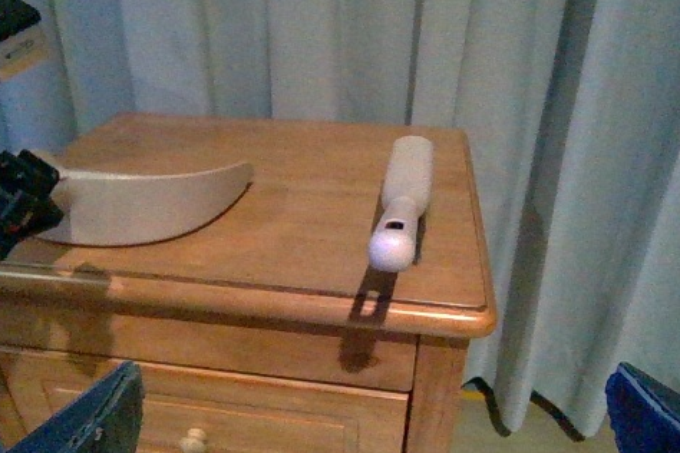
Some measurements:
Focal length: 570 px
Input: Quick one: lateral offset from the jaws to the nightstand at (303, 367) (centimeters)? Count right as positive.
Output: -2.6
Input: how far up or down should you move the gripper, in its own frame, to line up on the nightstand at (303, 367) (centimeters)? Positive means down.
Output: 24.0
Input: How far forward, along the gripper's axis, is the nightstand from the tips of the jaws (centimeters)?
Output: 27.9
